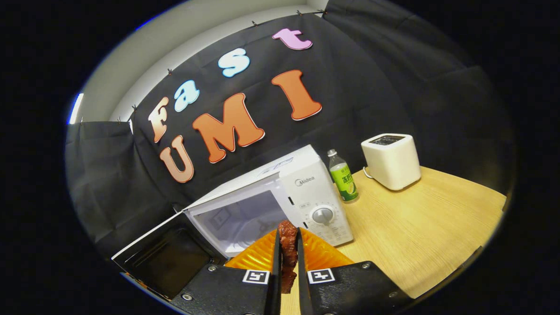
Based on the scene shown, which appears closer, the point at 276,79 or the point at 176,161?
the point at 276,79

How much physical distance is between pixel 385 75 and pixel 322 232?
2.879 ft

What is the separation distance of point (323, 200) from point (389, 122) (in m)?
0.646

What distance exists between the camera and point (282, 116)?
670mm

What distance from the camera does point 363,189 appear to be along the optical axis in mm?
493

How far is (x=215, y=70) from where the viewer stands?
685mm

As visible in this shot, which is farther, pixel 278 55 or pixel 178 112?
pixel 178 112

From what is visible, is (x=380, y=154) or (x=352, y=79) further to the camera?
(x=352, y=79)

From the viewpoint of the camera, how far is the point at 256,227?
472mm

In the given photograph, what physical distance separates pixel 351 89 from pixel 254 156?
60.5 cm

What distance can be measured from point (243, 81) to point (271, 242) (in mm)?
791

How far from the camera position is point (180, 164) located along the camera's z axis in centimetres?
78.1

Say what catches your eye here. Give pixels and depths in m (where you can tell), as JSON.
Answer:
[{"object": "wooden table", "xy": [426, 229]}, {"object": "white toaster", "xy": [392, 161], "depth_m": 0.327}, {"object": "white microwave", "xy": [314, 197], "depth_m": 0.256}, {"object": "green-labelled bottle", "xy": [343, 177], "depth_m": 0.438}]

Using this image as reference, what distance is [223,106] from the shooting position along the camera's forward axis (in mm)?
699

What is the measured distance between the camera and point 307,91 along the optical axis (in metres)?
0.636

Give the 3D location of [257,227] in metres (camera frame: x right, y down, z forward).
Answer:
(-0.081, 0.278, 0.472)

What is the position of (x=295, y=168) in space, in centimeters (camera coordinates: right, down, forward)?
(2.6, 2.1, 25.9)

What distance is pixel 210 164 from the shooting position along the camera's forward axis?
2.485 feet
